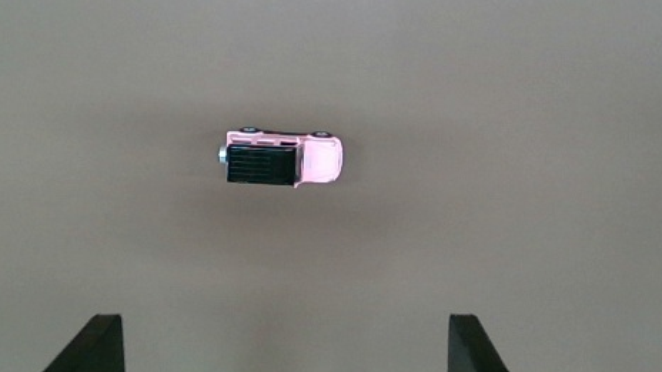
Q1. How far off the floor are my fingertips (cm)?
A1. 45.3 cm

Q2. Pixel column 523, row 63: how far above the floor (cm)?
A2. 0.0 cm

